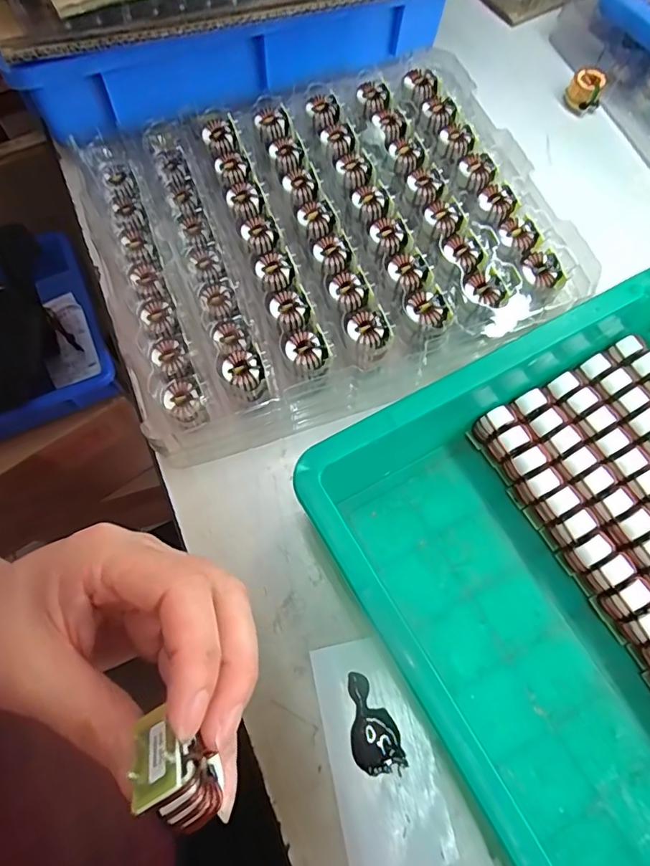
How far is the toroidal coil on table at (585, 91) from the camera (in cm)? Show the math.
Endpoints: (596, 68), (574, 113)
True span ≈ 4.4 cm
Span in pixels = √((596 − 574)² + (113 − 68)²) = 50 px
Focal length ≈ 490 px
Depth = focal length × true span ÷ span in pixels = 490 × 4.4 ÷ 50 = 43.1 cm
